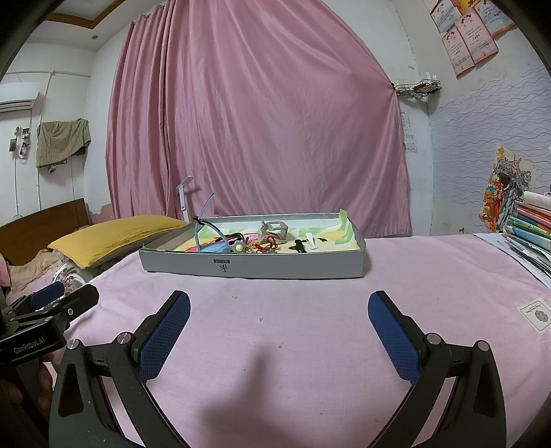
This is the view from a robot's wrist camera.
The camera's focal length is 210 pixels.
The camera's distance to the surface at (182, 274) comes out to 29.1 centimetres.
The actual distance between the surface at (236, 165) and the surface at (195, 76) is close to 78.6 centimetres.
Of the surface at (446, 152) and the surface at (236, 165), the one sitting further away is the surface at (236, 165).
From the surface at (182, 274) to the surface at (326, 53) it is 141.0 centimetres.
